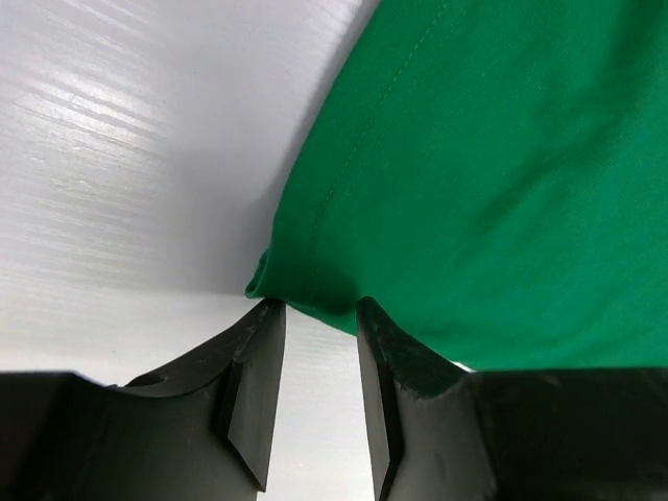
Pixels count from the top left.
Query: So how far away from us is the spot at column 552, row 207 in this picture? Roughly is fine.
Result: It's about 15 cm away.
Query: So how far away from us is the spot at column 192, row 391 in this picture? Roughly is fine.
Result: It's about 6 cm away.
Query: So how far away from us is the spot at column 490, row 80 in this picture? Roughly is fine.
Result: It's about 12 cm away.
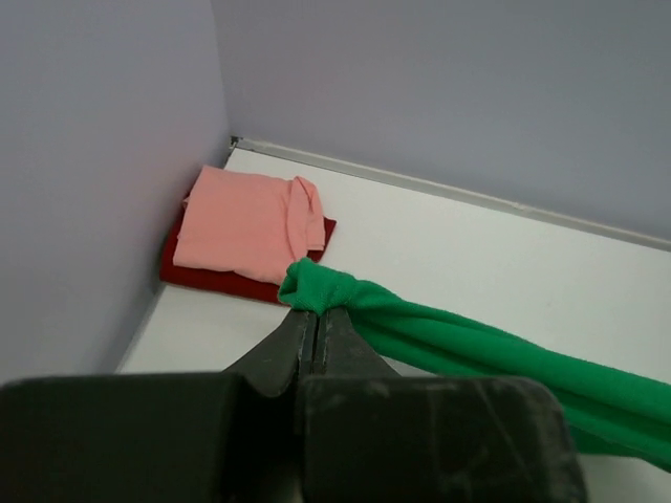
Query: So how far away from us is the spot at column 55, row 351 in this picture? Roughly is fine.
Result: It's about 47 cm away.
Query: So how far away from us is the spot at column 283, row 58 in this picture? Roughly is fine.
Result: It's about 69 cm away.
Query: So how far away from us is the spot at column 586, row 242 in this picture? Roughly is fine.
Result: It's about 81 cm away.
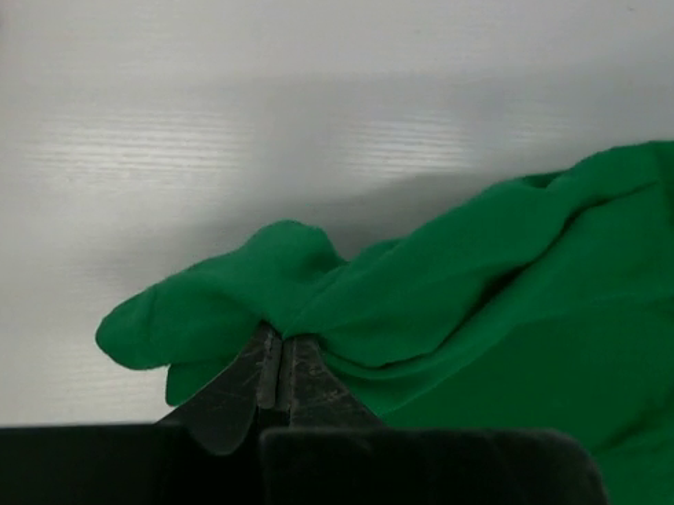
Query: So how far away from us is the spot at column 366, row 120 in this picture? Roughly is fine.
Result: It's about 35 cm away.
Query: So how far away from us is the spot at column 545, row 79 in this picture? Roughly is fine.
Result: It's about 37 cm away.
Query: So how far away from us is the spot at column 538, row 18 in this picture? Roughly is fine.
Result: It's about 37 cm away.
